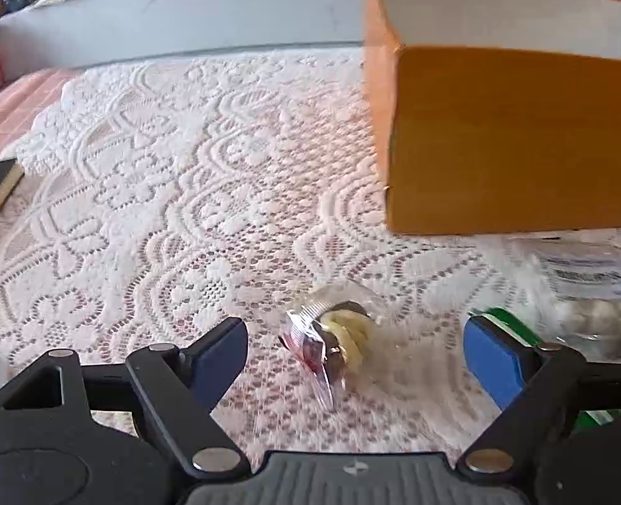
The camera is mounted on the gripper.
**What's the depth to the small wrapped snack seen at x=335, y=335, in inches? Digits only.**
7.1

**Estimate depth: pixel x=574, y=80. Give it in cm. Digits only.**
18.2

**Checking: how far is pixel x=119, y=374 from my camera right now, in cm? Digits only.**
9.4

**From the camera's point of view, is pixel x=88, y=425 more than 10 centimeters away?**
no

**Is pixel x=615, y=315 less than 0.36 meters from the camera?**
yes

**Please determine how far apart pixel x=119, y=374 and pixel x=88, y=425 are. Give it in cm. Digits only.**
2.6

